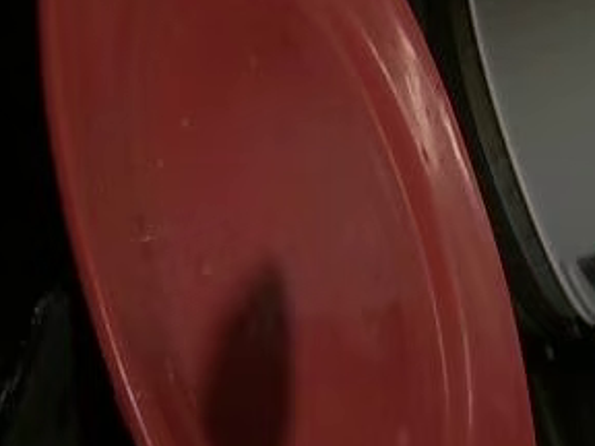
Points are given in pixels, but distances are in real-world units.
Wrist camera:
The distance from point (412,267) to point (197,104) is 4 in.
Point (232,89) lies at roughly 7 in from the camera.
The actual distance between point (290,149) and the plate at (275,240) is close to 1 in.
